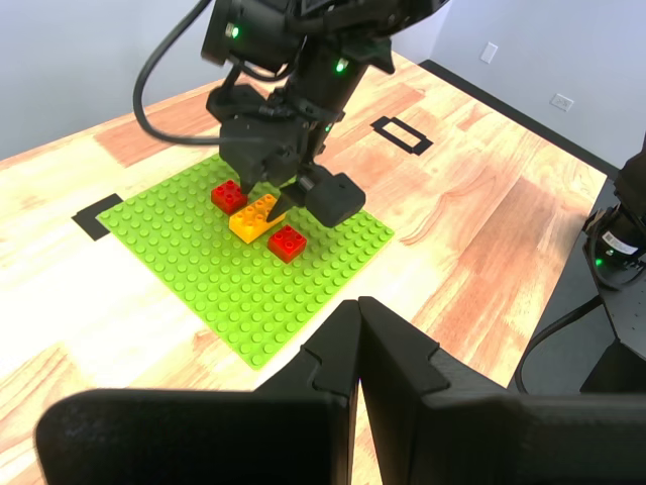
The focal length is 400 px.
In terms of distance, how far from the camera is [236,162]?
0.33 m

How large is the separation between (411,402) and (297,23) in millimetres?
303

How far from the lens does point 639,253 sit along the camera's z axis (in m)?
0.52

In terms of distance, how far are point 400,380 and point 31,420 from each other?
14.16 inches

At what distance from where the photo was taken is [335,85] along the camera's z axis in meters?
0.33

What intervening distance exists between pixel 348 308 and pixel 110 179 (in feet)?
1.55

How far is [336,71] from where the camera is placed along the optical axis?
1.054 feet

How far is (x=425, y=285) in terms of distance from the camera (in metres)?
0.47

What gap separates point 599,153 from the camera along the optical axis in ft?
8.34

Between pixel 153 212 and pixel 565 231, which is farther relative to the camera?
pixel 565 231

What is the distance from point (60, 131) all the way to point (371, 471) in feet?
3.66

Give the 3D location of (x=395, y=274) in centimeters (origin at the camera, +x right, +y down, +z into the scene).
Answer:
(9.0, 3.9, 47.5)

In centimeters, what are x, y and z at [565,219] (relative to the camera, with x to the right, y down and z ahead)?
(38.1, -3.4, 61.2)

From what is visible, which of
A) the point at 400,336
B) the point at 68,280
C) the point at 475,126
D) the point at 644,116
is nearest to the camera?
the point at 400,336

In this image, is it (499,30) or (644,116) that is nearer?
(644,116)

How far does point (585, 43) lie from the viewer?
2.31 m

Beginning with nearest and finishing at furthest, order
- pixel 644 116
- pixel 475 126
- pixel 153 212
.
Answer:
pixel 153 212, pixel 475 126, pixel 644 116

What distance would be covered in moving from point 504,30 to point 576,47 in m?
0.45

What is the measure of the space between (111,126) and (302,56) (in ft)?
1.12

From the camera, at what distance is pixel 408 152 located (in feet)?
2.10

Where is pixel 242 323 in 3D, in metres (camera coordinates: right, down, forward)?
(-0.076, 0.081, 0.392)

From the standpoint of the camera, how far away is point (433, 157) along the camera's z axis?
647mm

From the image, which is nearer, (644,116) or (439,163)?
(439,163)
